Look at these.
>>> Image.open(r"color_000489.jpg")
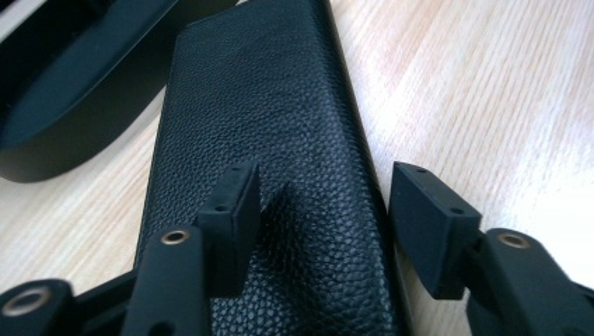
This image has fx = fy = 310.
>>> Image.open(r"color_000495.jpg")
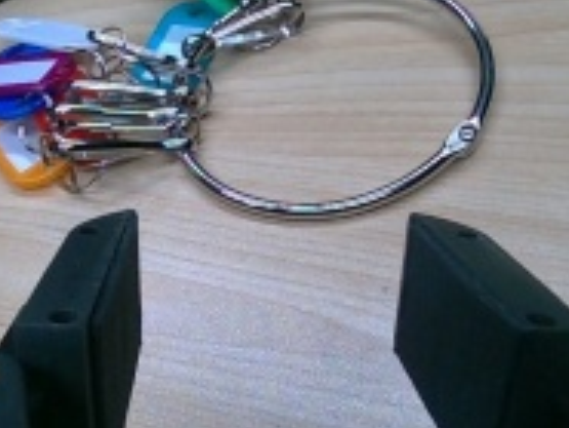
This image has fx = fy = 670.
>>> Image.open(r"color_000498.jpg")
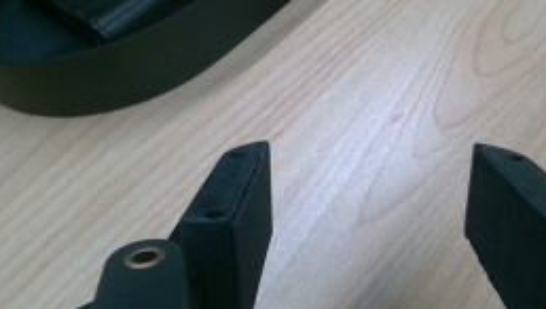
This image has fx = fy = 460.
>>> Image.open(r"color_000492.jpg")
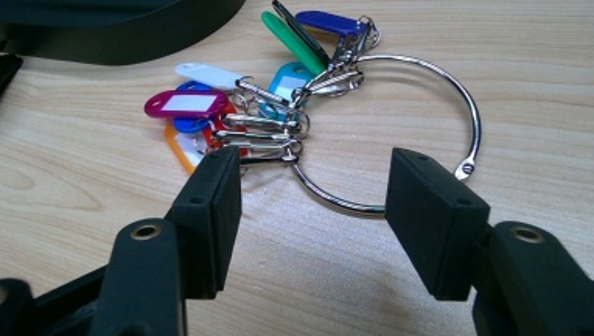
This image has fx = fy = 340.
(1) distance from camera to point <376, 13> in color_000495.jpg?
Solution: The camera is 8.2 inches from point <376, 13> in color_000495.jpg.
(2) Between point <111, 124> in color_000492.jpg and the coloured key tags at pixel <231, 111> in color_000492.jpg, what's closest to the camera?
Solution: Going with the coloured key tags at pixel <231, 111> in color_000492.jpg.
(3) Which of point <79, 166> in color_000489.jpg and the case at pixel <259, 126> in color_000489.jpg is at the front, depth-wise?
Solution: the case at pixel <259, 126> in color_000489.jpg
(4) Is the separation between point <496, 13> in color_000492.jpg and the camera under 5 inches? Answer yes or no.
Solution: No.
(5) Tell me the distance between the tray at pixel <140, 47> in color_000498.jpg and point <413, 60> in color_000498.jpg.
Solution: Roughly 4.1 inches.
